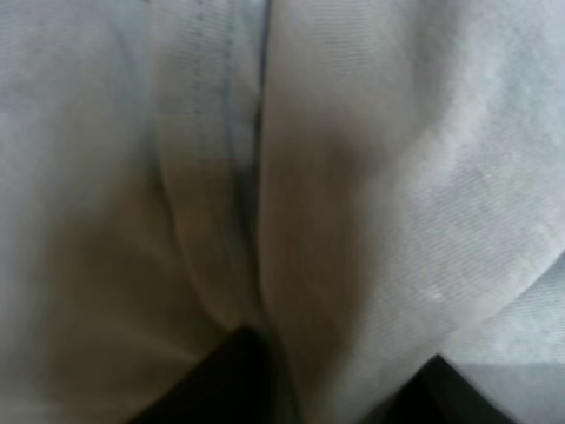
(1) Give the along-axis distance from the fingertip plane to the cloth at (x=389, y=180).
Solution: Estimated 0.8 centimetres.
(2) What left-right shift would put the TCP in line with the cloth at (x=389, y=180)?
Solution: Estimate: 1.4 centimetres right.
